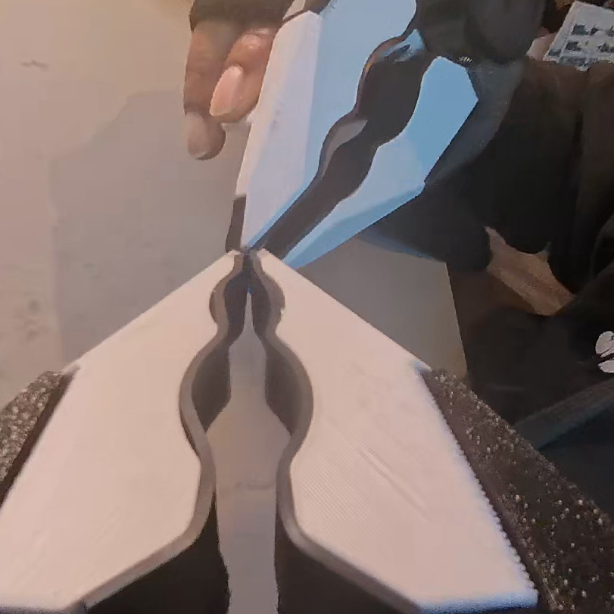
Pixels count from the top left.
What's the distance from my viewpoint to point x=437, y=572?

About 68 mm

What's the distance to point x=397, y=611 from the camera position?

About 65 mm

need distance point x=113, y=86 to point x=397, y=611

About 272 mm

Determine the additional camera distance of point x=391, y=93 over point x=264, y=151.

About 37 mm

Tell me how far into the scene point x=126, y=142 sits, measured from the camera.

About 264 mm

